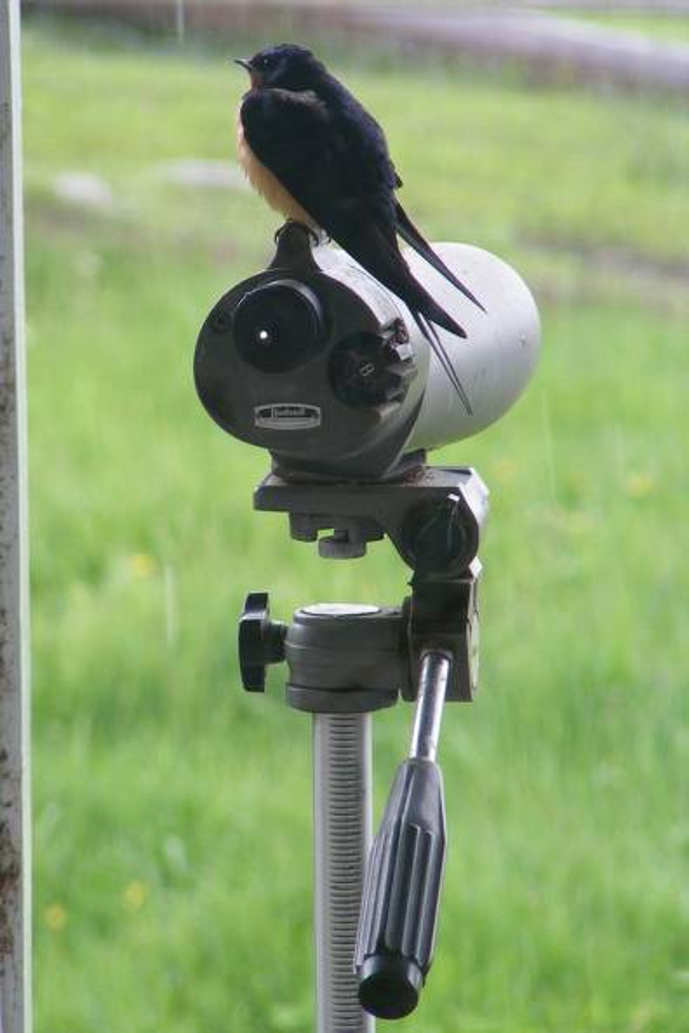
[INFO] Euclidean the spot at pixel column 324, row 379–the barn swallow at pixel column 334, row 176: 4.8 in.
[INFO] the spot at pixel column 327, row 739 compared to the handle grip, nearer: The handle grip.
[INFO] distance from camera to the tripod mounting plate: 42.4 in.
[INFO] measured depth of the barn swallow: 43.1 in.
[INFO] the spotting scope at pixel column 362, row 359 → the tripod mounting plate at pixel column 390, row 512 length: 3.6 in.
